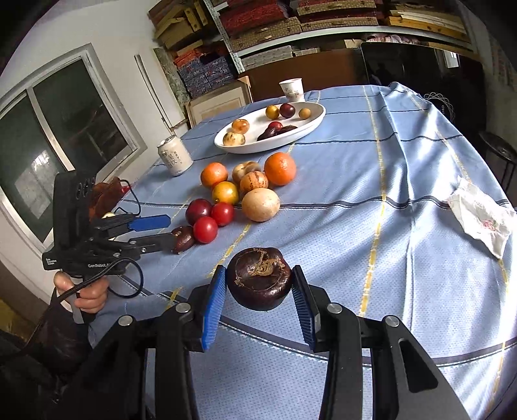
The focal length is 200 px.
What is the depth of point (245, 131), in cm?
45.3
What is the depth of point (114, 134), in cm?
114.1
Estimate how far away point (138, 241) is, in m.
0.179
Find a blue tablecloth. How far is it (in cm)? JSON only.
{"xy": [404, 194], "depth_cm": 18.2}
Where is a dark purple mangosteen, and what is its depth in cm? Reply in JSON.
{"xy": [259, 278], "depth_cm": 10.8}
